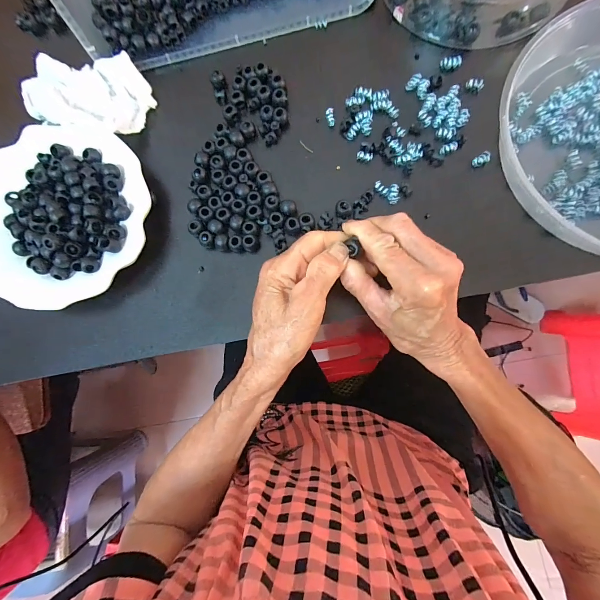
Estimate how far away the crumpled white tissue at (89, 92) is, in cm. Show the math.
Edge pixels: (20, 92), (152, 92)
Actual size ~ 13.5 cm
Apparent size = 152 - 20 = 132 px
Focal length ~ 310 px
Depth = focal length * actual size / apparent size = 310 * 13.5 / 132 = 31.7 cm
